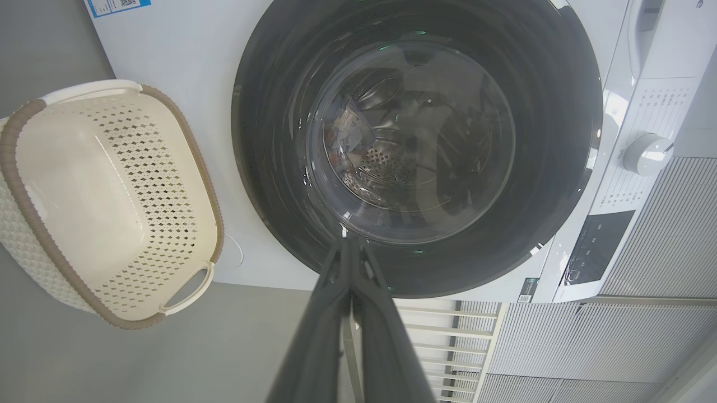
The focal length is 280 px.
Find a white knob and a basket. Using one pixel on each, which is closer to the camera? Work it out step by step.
White knob: at (648, 153), depth ~ 32.5 cm
Basket: at (110, 231), depth ~ 41.9 cm
Comparison: 32.5 < 41.9
Closer: white knob
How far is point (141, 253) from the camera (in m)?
0.460
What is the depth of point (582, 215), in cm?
38.8
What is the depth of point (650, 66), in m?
0.288
